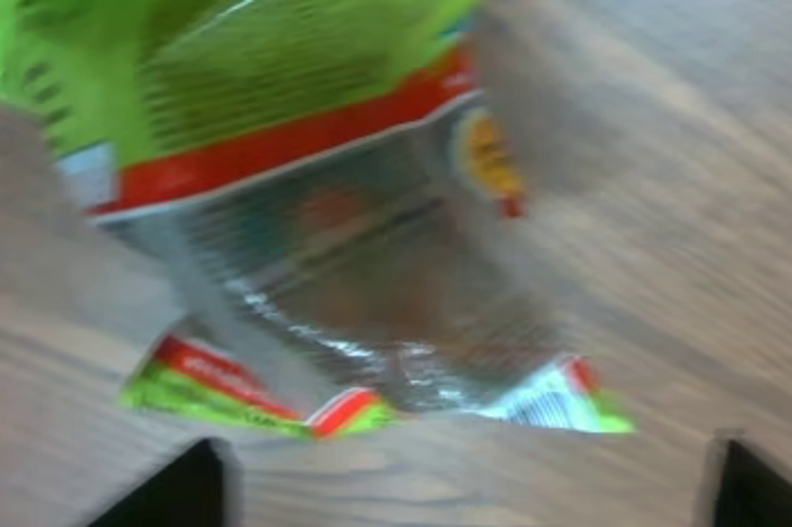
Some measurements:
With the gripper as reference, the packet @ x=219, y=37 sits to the left.
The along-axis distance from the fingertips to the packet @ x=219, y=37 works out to 6.7 cm.
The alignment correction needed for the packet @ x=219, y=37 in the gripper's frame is 4.5 cm to the left and 4.3 cm up.
